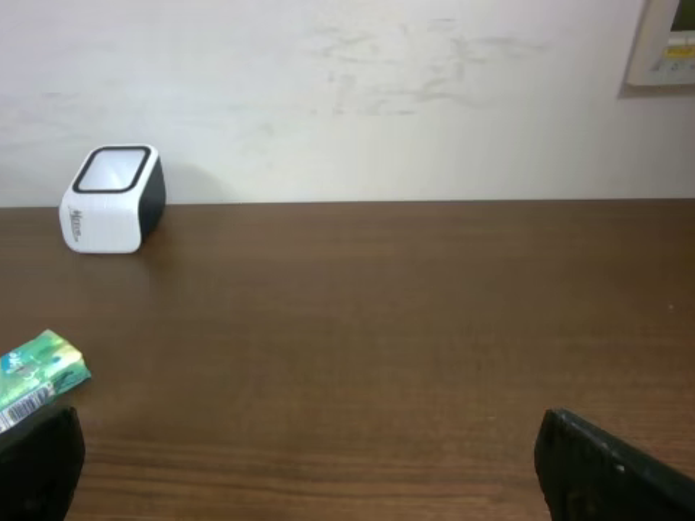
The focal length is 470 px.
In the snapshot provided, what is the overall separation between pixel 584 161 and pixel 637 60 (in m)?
0.123

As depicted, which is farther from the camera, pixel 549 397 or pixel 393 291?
pixel 393 291

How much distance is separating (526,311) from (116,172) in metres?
0.450

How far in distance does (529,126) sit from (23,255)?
2.021 feet

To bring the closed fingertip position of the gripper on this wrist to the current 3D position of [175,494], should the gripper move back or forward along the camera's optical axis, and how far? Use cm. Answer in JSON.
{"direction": "forward", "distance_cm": 16.4}

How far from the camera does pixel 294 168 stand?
2.007 feet

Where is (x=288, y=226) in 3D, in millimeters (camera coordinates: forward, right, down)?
(568, -72, -41)

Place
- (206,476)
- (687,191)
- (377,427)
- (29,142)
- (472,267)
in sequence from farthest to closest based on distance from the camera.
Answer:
(687,191), (29,142), (472,267), (377,427), (206,476)

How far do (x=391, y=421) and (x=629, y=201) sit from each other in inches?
19.72

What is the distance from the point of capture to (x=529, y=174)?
62.7 centimetres

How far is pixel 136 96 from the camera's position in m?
0.557

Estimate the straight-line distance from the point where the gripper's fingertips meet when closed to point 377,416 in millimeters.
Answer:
231

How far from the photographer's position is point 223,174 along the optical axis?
2.006 feet

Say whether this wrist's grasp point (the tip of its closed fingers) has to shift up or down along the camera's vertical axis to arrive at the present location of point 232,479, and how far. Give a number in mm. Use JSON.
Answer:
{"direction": "down", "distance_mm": 93}

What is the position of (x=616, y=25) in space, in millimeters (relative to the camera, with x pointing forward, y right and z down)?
(541, 295, -260)

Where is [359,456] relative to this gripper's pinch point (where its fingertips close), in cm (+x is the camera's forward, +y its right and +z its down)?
(19.1, 1.5, 8.4)

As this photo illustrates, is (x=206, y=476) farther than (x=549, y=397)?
No

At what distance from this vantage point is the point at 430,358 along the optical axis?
1.193 ft

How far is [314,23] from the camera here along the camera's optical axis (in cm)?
52.6

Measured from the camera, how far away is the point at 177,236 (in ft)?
1.782

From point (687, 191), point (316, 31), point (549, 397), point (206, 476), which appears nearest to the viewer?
point (206, 476)

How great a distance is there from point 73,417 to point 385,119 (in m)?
0.546

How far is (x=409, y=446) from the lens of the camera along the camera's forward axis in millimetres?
293

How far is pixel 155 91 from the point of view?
1.823 ft

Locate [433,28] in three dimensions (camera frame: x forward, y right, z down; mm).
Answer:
(535, 96, -261)

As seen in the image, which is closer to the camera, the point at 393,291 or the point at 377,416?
the point at 377,416

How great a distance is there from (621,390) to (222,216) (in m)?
0.457
